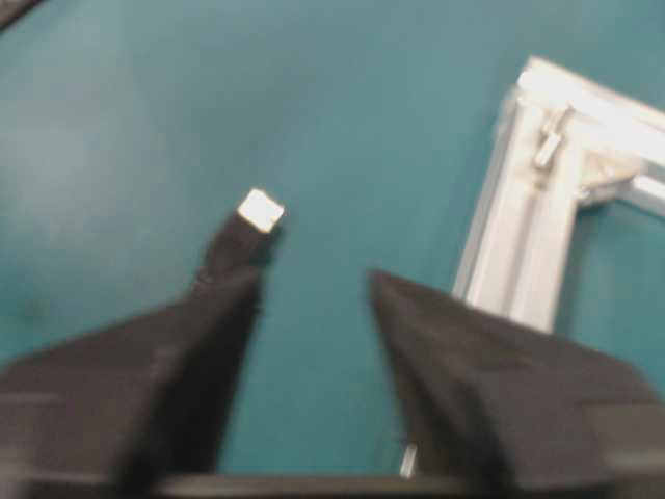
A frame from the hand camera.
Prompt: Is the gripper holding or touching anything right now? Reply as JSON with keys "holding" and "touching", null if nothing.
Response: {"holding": null, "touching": null}

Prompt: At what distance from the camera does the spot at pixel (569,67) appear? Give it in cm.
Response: 30.8 cm

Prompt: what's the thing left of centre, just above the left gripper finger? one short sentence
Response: It's a small dark piece with a pale, squarish end.

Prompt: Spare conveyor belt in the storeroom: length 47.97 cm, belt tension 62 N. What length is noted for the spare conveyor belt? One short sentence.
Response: The spare conveyor belt is noted as 47.97 cm long.

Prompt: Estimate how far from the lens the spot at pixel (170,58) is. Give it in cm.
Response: 26.3 cm

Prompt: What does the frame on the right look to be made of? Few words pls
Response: Silvery metal, probably aluminium

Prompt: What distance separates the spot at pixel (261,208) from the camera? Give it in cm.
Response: 23.6 cm

